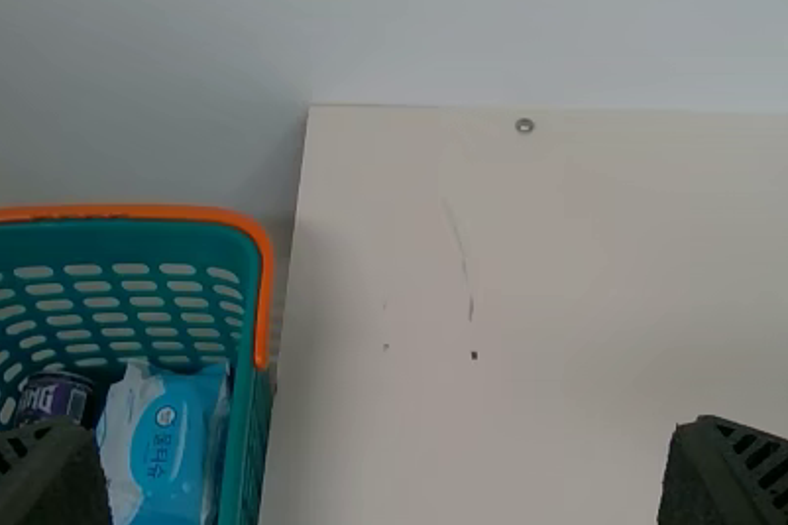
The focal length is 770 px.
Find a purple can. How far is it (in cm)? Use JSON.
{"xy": [52, 392], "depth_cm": 57.7}
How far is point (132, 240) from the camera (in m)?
0.51
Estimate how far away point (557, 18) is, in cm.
53.1
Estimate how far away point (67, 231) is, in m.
0.50
